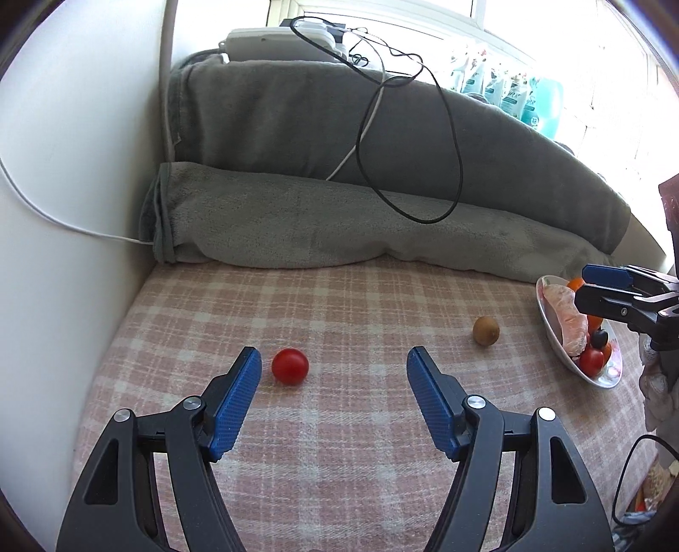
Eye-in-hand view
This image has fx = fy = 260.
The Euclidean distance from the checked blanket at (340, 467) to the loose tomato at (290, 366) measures seventy-four millimetres.
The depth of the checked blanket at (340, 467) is one hundred thirty millimetres.
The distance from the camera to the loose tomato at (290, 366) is one hundred sixty-four millimetres.
